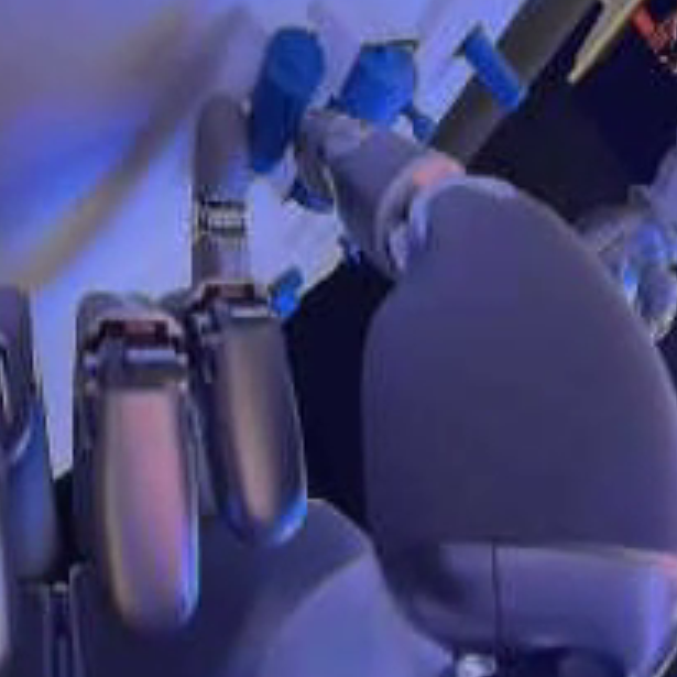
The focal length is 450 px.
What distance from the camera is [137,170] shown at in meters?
0.12

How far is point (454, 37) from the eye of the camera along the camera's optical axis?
0.23 metres

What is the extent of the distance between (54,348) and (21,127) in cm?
10.5

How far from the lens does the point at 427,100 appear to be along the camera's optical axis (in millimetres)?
275

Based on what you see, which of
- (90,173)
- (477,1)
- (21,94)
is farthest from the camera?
(477,1)

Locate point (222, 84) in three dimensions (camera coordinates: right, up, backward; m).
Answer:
(-0.035, 0.061, -0.122)

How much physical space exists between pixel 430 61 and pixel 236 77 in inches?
5.78

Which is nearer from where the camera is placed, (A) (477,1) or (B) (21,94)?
(B) (21,94)

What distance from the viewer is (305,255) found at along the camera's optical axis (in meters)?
0.36

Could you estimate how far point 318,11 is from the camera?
5.00 inches

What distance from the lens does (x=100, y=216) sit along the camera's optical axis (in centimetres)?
12.6

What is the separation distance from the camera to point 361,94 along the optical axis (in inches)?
5.34

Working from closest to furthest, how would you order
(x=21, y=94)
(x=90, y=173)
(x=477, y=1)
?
(x=21, y=94) → (x=90, y=173) → (x=477, y=1)

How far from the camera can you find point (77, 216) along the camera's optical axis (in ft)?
0.38

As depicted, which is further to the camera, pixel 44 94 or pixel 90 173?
pixel 90 173

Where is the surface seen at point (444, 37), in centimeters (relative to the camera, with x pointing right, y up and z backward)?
(6.1, 13.0, -21.7)

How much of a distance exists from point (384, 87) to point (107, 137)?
0.09 meters

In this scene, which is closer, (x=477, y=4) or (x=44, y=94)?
(x=44, y=94)

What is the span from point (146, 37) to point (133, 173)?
0.140 feet

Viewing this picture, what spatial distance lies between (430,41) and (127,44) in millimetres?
172

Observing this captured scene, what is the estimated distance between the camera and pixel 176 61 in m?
0.10

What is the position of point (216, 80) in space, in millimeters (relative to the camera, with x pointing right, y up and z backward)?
(-36, 61, -119)

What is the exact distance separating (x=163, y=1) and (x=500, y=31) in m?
0.29
